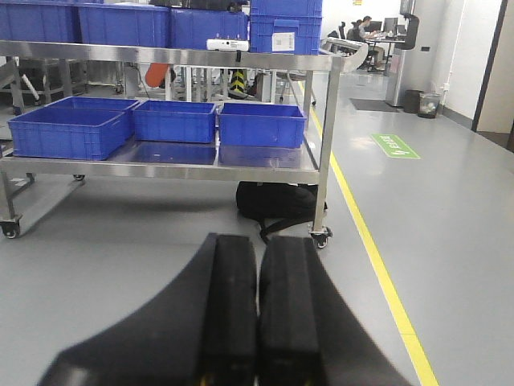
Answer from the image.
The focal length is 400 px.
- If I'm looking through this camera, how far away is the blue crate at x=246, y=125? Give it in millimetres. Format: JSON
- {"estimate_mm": 1866}
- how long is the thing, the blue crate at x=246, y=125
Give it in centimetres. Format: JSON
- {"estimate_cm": 40.4}
